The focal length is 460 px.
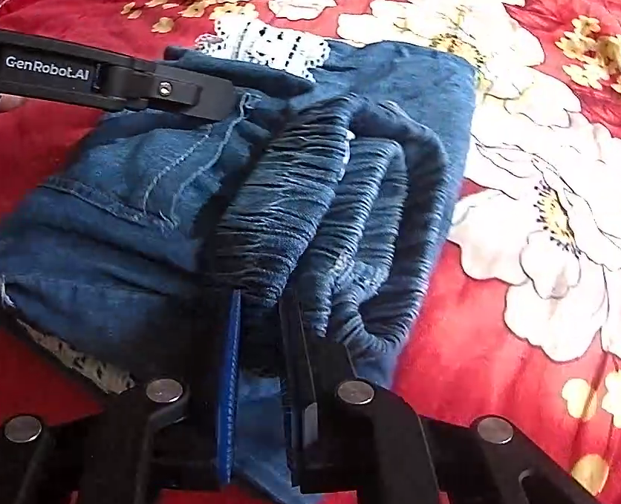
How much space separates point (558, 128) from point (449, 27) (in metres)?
0.122

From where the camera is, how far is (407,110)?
20.5 cm

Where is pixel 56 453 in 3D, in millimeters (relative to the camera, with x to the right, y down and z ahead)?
(-43, 38, 66)

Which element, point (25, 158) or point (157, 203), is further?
point (25, 158)

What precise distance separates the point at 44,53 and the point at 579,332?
0.709ft

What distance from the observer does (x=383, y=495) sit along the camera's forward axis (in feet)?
0.193

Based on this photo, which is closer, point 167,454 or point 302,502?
point 167,454

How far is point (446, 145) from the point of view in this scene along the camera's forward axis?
0.646 ft

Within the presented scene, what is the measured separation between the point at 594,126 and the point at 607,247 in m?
0.088

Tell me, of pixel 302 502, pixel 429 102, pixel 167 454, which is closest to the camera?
pixel 167 454

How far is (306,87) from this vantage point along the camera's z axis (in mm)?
184

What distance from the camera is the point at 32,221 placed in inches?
6.18

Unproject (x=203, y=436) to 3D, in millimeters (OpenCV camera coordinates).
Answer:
(-17, 32, 73)

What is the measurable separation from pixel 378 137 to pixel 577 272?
0.109 metres

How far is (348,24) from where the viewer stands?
0.987 feet

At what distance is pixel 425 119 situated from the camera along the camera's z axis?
0.203 meters

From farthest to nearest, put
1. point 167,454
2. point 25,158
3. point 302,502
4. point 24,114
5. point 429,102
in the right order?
point 24,114 > point 25,158 > point 429,102 > point 302,502 > point 167,454

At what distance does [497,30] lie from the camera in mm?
290

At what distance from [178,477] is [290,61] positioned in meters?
0.199

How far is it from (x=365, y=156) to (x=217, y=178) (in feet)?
0.181

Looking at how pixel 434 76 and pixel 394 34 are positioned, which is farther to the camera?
pixel 394 34

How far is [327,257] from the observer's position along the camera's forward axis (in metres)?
0.134

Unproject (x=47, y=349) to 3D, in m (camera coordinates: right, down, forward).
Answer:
(-0.113, 0.047, 0.173)
